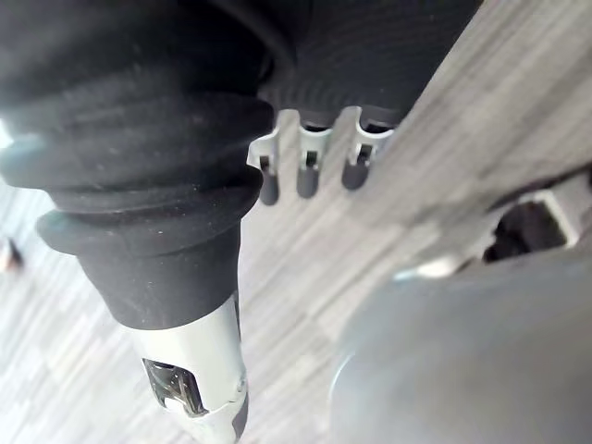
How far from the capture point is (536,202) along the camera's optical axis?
0.442 meters

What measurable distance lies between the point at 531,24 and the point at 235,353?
2.270 ft

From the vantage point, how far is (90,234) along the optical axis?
53 mm

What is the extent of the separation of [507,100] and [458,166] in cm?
13.2

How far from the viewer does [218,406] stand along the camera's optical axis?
0.252 ft

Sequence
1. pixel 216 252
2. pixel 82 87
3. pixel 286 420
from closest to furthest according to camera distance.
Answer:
pixel 82 87 < pixel 216 252 < pixel 286 420

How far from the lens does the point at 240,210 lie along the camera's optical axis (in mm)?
64

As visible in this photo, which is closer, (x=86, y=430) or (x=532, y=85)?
(x=532, y=85)

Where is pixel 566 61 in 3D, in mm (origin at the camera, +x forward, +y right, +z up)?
(443, 452, 283)

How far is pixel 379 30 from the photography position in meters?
0.075

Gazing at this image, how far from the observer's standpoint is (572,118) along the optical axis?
1.441ft

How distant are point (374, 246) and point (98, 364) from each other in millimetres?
886

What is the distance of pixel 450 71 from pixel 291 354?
0.627 meters

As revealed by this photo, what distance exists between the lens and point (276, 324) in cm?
61.4

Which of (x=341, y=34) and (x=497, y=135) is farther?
(x=497, y=135)

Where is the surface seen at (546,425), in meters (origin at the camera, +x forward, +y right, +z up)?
(0.127, 0.119, -0.088)

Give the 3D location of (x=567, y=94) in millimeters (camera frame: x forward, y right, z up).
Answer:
(442, 449, 226)

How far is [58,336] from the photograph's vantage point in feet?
3.042

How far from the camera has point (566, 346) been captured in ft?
0.463

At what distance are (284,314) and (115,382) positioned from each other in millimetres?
604

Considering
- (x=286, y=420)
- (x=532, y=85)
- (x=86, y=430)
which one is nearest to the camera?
(x=532, y=85)

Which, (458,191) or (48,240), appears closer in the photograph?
(48,240)

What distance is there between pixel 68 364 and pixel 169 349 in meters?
1.146
